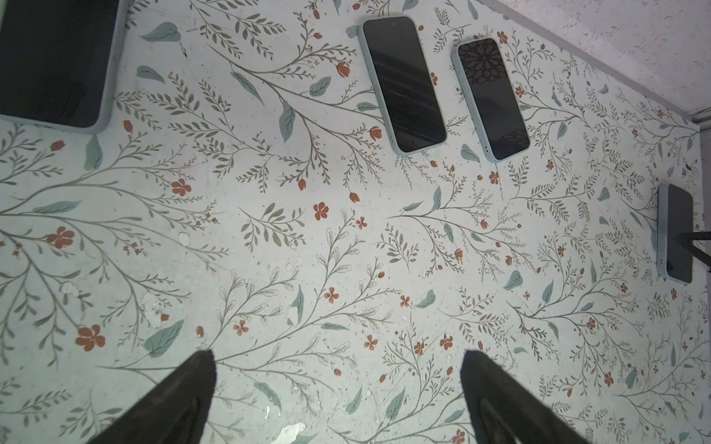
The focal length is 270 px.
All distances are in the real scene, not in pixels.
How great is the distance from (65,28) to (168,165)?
125 mm

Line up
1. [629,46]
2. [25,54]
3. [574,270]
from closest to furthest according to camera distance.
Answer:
[25,54] < [574,270] < [629,46]

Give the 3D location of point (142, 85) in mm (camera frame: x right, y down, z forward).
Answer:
(-188, -114, 220)

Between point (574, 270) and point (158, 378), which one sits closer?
point (158, 378)

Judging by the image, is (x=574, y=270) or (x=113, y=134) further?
(x=574, y=270)

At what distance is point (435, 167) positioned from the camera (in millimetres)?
327

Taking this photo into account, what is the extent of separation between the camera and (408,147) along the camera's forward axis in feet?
0.992

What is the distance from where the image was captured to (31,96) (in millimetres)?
185

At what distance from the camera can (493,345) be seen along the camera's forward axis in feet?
1.105

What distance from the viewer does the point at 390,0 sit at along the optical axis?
323 millimetres

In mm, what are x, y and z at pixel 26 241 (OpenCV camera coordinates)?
(-249, 14, 185)

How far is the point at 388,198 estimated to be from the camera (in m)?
0.300

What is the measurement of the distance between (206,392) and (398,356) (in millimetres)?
232

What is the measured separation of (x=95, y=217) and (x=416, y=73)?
34.2 cm

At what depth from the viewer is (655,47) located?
0.477 meters

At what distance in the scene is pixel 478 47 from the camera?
0.354 metres

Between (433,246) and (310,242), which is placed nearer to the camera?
(310,242)

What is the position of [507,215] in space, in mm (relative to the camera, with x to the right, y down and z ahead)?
(197, -9, 362)

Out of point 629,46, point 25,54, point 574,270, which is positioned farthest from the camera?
point 629,46

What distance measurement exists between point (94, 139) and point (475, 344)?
42.4 cm

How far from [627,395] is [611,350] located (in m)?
0.063

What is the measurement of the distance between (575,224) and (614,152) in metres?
0.157

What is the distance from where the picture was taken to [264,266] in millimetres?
247
